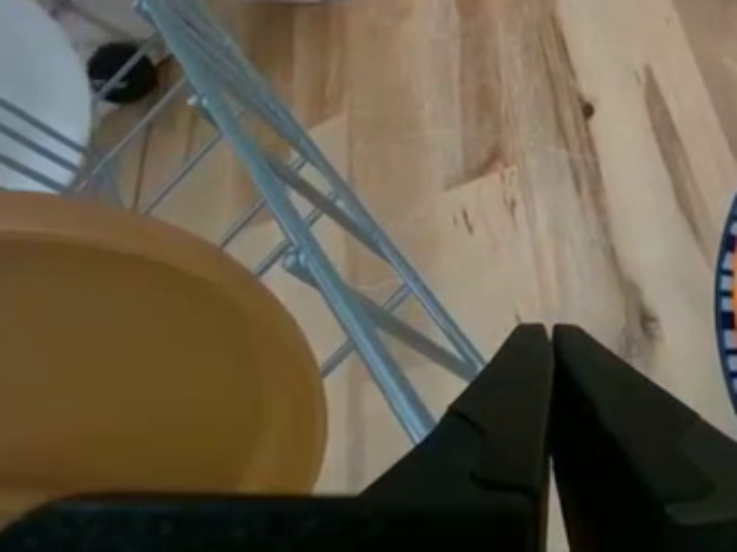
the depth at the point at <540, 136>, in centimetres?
approximately 31.1 cm
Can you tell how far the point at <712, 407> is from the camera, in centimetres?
approximately 22.6 cm
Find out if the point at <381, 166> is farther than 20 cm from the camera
yes
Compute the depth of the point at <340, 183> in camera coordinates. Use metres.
approximately 0.369 m
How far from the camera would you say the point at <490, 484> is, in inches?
approximately 2.4 in
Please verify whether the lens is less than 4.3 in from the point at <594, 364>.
yes
